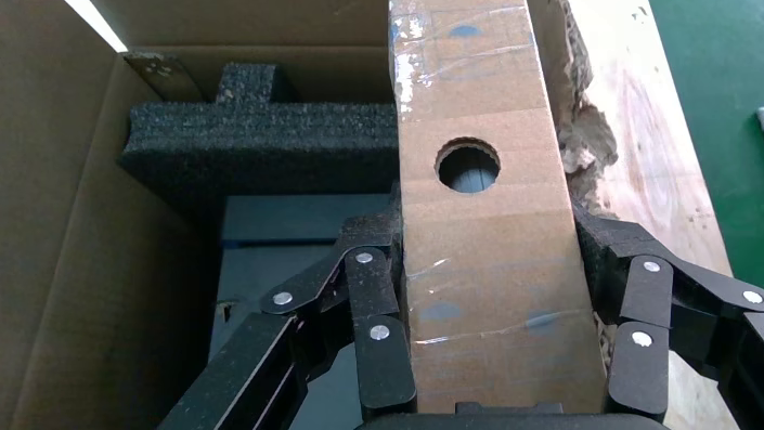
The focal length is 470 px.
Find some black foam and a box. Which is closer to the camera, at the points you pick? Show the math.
Black foam: pixel (254, 143), depth ~ 34.1 cm
Box: pixel (503, 333), depth ~ 12.5 cm
Compare the depths: 12.5 < 34.1
Closer: box
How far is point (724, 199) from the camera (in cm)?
114.5
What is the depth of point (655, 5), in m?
1.319
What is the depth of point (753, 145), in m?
1.213
